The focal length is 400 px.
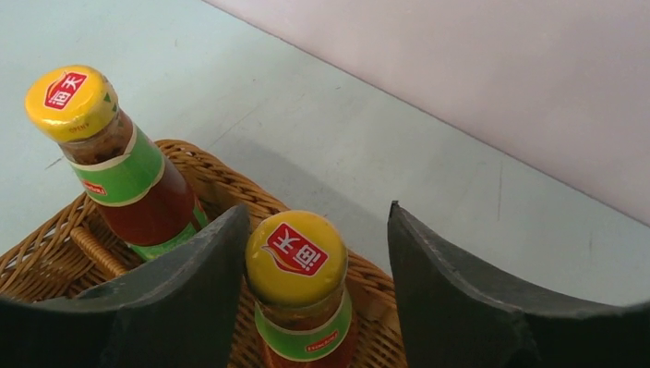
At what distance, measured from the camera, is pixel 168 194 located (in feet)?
0.72

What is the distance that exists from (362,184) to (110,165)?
23.1cm

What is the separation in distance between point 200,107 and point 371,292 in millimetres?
270

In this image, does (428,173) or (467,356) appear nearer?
(467,356)

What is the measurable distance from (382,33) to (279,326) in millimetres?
317

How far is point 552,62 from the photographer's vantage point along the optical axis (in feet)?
0.99

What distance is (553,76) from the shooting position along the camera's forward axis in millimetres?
310

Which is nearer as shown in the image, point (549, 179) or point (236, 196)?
point (236, 196)

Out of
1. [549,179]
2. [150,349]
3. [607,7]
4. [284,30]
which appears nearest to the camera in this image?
[150,349]

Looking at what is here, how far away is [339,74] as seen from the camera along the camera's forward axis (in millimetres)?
444

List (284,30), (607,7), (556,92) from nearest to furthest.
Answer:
(607,7) < (556,92) < (284,30)

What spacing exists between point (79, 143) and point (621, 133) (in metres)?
0.37

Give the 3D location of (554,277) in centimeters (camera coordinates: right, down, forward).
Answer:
(18.6, 7.6, 32.5)

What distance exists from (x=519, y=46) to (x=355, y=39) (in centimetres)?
16.2

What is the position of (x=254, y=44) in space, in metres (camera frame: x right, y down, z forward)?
(-0.085, -0.166, 0.468)

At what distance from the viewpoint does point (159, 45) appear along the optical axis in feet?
1.53

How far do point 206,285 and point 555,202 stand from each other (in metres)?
0.36

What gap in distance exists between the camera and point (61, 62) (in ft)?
1.48

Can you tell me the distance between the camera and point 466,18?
0.32 m

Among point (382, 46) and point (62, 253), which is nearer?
point (62, 253)

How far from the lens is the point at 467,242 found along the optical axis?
341mm

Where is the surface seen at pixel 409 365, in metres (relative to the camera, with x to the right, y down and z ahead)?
(0.024, 0.052, 0.117)

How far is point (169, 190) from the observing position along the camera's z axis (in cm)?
21.9
